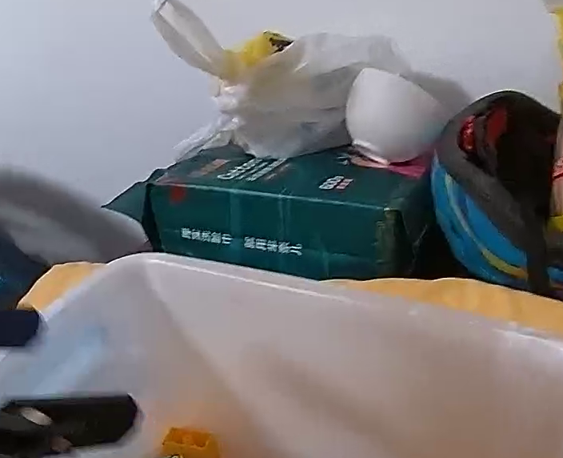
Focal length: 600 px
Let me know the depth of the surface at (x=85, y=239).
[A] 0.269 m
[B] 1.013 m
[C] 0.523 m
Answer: [B] 1.013 m
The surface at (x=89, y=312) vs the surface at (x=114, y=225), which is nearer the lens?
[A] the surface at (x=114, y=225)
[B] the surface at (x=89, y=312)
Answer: [B] the surface at (x=89, y=312)
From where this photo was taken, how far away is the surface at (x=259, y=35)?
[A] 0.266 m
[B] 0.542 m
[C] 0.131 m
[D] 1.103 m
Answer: [B] 0.542 m
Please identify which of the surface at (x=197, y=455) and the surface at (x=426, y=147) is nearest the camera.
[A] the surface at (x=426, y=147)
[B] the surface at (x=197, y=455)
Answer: [B] the surface at (x=197, y=455)
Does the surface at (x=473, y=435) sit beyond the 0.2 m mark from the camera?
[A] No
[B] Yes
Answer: [B] Yes
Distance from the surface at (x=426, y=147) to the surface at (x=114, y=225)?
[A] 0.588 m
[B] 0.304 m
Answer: [A] 0.588 m
